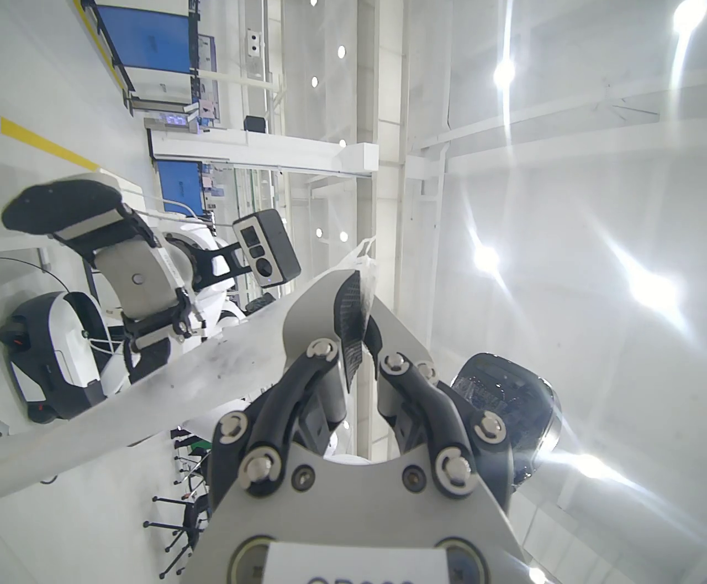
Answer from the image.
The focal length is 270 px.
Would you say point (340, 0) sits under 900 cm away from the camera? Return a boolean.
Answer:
true
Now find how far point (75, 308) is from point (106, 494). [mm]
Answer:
1675 mm
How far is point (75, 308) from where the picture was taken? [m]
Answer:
1.383 m
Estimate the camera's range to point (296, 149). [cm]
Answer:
513.5 cm
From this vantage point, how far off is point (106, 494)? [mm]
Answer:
1919 mm
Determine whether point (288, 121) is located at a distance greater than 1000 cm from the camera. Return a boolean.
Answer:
false
